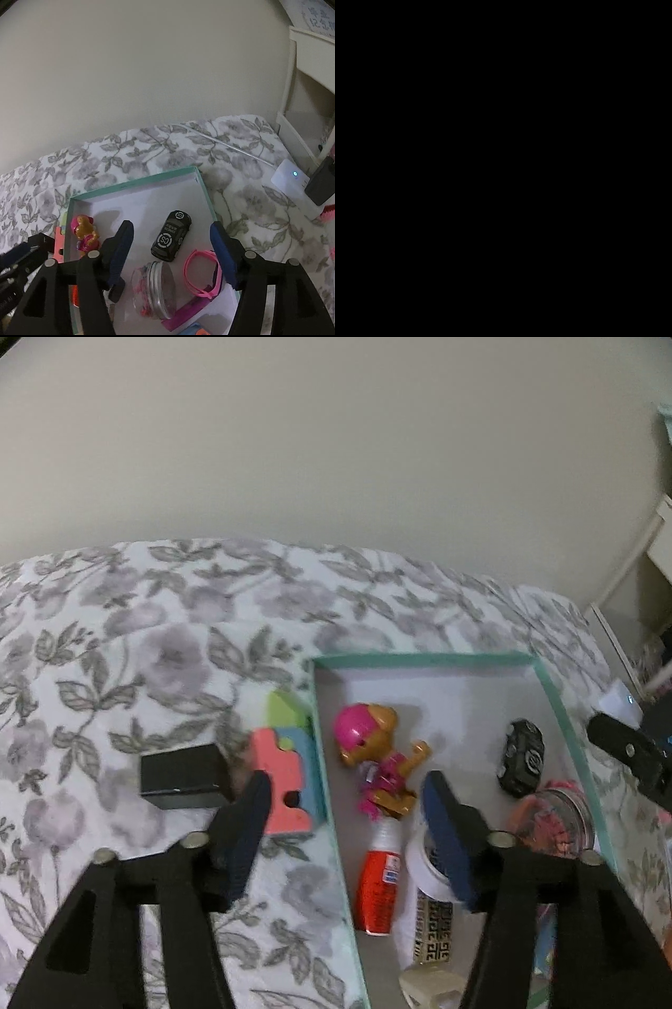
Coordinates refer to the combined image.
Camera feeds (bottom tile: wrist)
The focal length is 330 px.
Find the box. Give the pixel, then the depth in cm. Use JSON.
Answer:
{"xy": [566, 723], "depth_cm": 24.8}

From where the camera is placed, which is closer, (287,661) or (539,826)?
(539,826)

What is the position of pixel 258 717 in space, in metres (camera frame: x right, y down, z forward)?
(-0.057, 0.033, 0.234)

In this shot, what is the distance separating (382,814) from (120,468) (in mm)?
471

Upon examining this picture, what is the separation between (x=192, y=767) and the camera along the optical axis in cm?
16.6

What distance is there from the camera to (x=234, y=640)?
267 millimetres

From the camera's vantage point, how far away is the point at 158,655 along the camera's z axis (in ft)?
0.82

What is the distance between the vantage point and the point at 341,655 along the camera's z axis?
9.55 inches

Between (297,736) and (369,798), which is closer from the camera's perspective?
(369,798)

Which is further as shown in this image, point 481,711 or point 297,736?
point 481,711

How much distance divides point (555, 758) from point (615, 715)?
0.502 feet

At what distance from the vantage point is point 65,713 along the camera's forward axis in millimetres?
202

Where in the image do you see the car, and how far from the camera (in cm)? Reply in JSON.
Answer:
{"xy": [521, 765], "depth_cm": 21.2}

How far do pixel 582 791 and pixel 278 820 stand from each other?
0.862 feet

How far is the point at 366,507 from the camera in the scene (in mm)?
360

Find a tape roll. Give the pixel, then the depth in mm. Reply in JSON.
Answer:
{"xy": [426, 866], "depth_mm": 158}

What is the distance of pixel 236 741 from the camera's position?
22.0cm

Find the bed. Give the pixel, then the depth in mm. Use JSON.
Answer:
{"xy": [83, 659], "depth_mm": 228}

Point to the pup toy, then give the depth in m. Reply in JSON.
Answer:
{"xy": [378, 759], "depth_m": 0.203}

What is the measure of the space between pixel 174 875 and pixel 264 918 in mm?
138

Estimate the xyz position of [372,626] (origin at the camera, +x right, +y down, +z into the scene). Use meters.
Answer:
(0.035, -0.045, 0.309)

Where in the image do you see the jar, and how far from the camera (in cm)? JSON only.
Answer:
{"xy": [555, 823], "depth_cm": 15.4}

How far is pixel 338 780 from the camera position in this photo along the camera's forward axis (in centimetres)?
21.3
